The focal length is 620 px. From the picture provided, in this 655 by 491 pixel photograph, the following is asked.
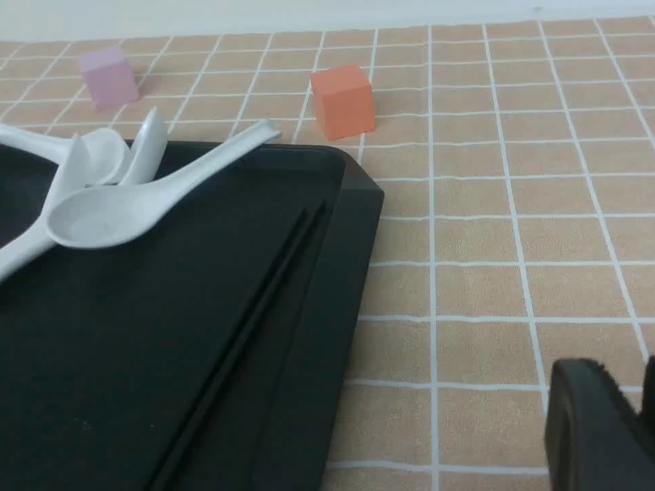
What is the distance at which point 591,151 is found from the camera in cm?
40.5

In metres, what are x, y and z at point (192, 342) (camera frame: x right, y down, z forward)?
(-0.068, 0.049, 0.317)

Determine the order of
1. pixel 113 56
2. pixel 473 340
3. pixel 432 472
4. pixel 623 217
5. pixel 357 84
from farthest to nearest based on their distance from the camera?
pixel 113 56, pixel 357 84, pixel 623 217, pixel 473 340, pixel 432 472

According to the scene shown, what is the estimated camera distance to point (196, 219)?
0.393m

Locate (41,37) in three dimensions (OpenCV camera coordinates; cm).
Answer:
(-27.5, -20.0, 62.5)

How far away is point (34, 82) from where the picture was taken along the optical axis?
562mm

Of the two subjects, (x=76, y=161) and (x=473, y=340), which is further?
(x=76, y=161)

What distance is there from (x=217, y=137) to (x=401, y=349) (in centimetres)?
24.1

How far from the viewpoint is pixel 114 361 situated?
1.028 ft

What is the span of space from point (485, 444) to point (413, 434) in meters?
0.031

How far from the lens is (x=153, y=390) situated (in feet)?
0.975

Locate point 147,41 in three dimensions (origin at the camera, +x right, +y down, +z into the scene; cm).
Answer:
(-17.0, -19.3, 60.8)

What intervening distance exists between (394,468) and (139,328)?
153 millimetres

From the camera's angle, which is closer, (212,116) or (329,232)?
(329,232)

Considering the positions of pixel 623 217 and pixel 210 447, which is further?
pixel 623 217

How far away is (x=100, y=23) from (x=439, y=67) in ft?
1.071

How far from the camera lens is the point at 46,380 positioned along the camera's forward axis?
30.9 centimetres

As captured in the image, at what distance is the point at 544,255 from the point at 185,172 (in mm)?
221

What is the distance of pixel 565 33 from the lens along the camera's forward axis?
1.775 ft

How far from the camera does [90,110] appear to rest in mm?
516

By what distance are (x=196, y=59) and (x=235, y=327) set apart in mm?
332

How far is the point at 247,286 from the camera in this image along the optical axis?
343mm

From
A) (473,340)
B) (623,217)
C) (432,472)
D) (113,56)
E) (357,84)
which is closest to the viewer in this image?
(432,472)
